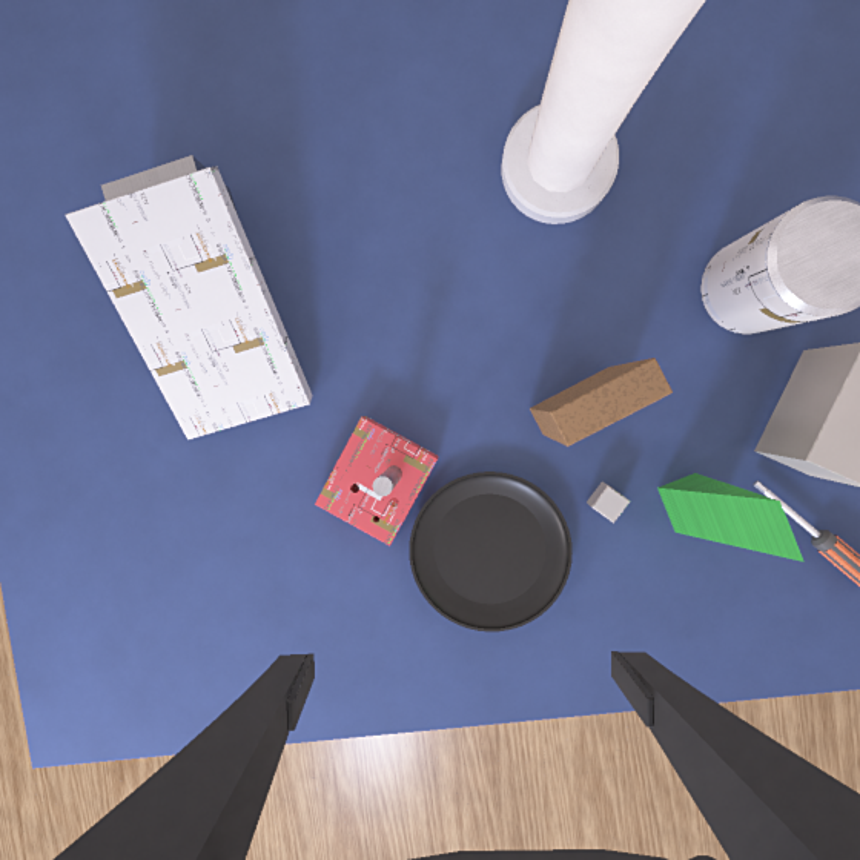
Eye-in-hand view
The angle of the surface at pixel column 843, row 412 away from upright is 90°.
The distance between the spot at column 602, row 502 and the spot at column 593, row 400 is 5.1 inches.
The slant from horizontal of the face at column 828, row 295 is 0°.
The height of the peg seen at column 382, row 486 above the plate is 2.6 inches.
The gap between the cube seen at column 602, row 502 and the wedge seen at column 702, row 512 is 1.1 inches.
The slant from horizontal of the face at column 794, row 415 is 90°.
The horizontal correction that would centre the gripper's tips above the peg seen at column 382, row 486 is 2.2 inches.
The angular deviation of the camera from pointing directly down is 5°.
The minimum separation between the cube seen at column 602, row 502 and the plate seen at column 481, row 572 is 0.9 inches.
